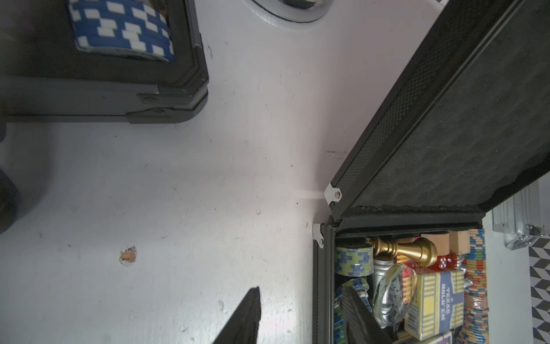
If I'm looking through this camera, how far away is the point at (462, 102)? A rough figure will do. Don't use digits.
One hundred sixteen millimetres
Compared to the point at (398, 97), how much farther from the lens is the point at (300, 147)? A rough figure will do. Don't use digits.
Eighty-five millimetres
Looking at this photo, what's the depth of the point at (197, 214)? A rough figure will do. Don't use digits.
One hundred fifty-six millimetres
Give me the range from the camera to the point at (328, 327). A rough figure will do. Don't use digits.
One hundred sixty-eight millimetres
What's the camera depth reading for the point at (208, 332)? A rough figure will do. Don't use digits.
One hundred fifty-three millimetres
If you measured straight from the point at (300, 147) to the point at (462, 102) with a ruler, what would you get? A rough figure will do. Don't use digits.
One hundred twenty-six millimetres
